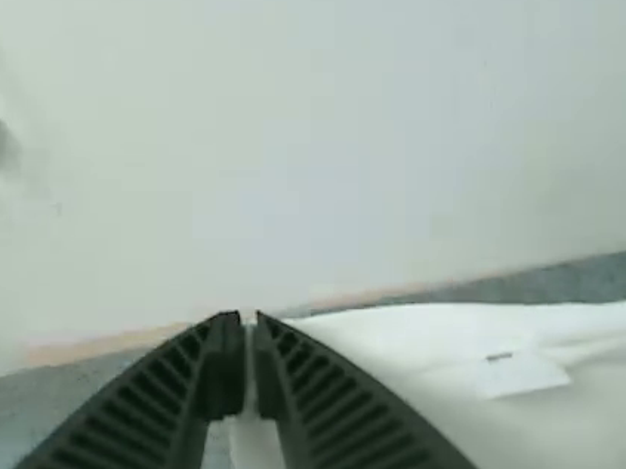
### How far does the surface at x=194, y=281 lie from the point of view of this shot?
63.7 cm

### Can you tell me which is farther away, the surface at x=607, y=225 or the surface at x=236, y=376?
the surface at x=607, y=225

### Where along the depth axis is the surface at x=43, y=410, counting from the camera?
62.8 cm

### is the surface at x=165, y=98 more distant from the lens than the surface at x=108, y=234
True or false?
false

